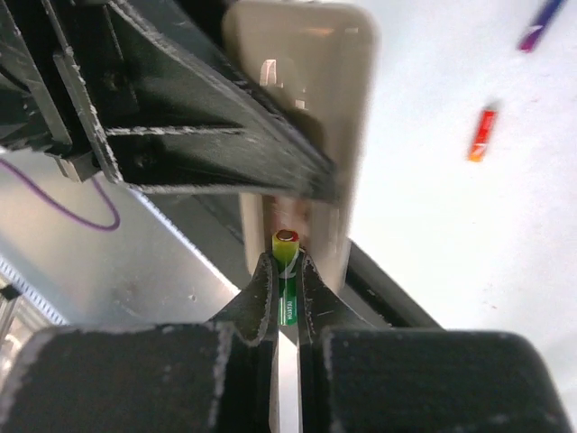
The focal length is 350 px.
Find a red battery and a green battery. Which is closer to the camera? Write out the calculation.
Red battery: pixel (489, 113), depth ≈ 28.7 cm
Green battery: pixel (285, 239), depth ≈ 13.2 cm
Comparison: 13.2 < 28.7
Closer to the camera: green battery
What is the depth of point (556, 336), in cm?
33.6
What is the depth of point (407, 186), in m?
0.34
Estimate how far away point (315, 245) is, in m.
0.15
